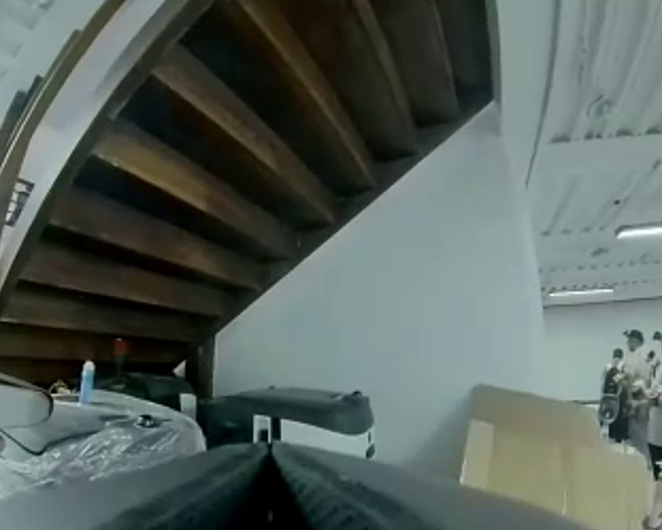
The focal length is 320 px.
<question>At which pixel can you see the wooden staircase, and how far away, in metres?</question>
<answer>[228, 109], 0.93 metres</answer>
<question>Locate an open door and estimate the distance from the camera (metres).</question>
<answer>No open door in view, so I can't say.</answer>
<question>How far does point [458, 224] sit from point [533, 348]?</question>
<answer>About 0.66 metres.</answer>
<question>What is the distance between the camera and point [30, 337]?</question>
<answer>1.07 metres.</answer>
